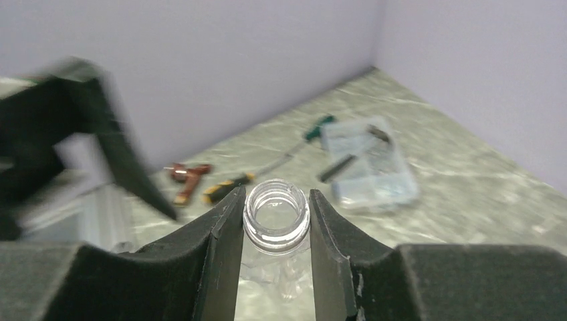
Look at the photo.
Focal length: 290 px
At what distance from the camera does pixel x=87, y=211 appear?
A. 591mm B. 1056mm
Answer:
A
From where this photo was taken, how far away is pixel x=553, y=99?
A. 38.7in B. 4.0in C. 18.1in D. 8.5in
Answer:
C
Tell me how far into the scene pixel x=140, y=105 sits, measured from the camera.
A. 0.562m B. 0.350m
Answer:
A
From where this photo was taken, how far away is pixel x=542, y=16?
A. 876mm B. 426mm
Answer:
B
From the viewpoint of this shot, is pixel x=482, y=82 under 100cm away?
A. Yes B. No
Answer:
A
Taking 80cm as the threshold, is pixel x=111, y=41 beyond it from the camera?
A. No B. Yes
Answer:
A
